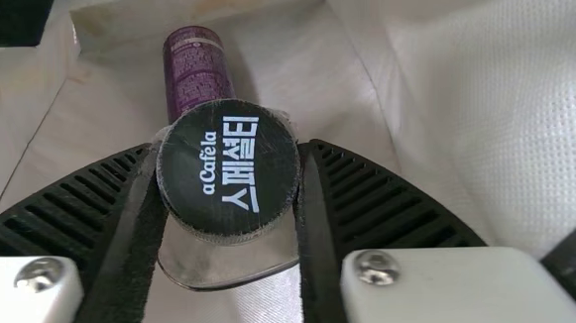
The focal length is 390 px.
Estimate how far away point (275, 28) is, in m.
0.395
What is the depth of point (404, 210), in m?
0.084
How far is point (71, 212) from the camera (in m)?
0.086
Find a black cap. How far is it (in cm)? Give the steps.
Pixel: (229, 168)
Endpoints: (172, 212), (285, 127)
Apparent size = √((285 - 172)² + (212 - 127)²) = 141 px
True size ≈ 3.6 cm
Distance = focal length · true size / apparent size = 390 · 3.6 / 141 = 10.0 cm
